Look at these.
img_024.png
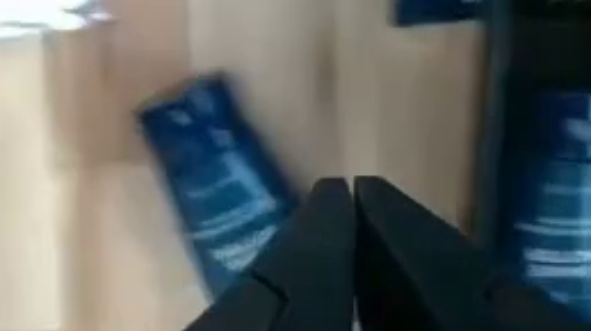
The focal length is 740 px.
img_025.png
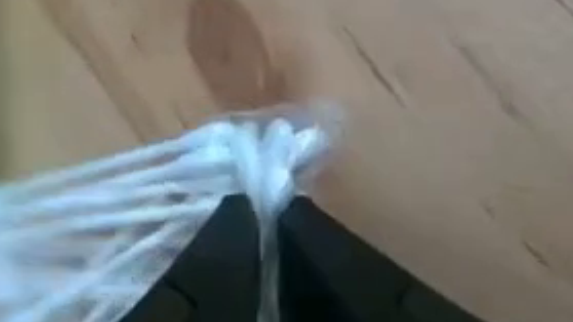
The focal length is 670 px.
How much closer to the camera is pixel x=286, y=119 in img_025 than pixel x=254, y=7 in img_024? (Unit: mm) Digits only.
107
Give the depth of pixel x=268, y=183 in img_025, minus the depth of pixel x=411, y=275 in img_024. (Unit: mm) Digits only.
29
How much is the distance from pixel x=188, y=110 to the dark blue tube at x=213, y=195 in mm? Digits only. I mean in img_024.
24
